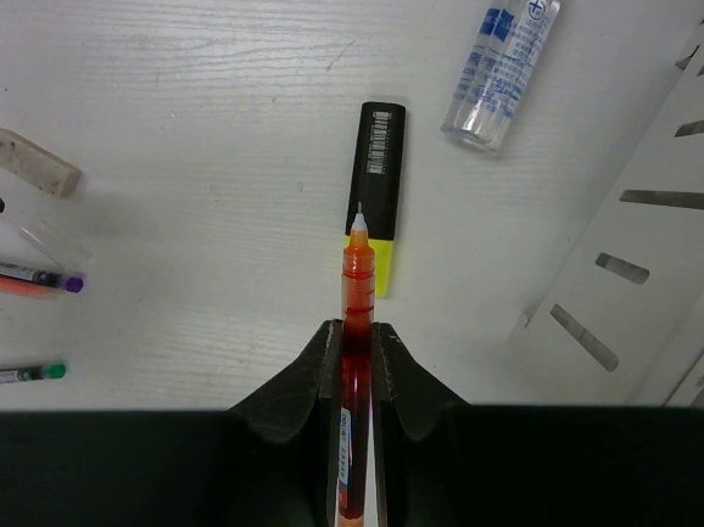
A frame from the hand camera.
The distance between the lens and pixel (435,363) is 28.2cm.
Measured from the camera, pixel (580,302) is 20.7cm away.
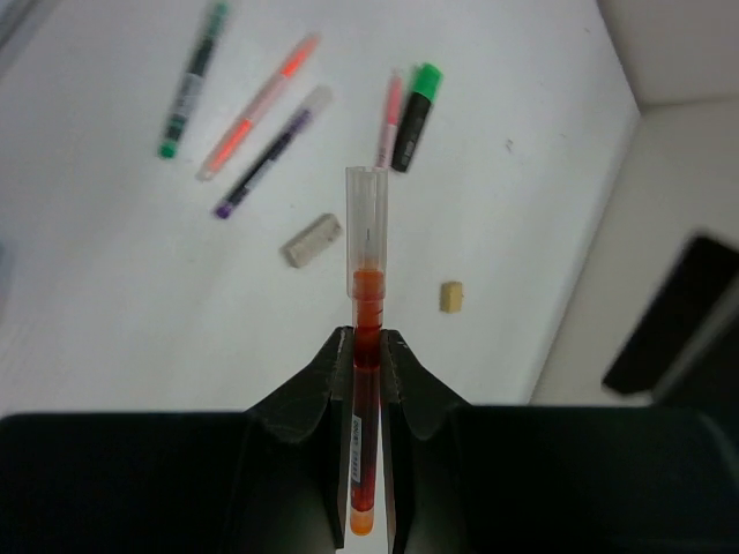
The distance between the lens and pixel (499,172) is 54.9cm.
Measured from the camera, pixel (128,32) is 28.2cm away.
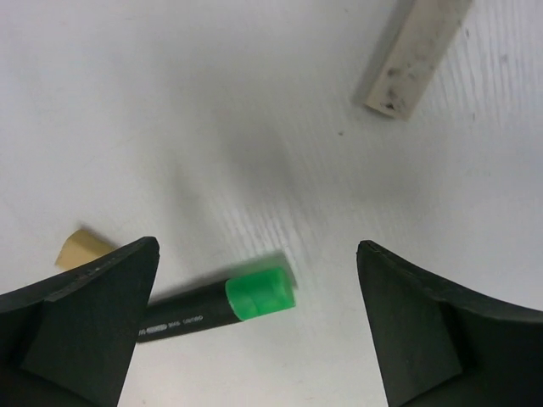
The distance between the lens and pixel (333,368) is 21.4cm.
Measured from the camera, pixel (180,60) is 14.8cm away.
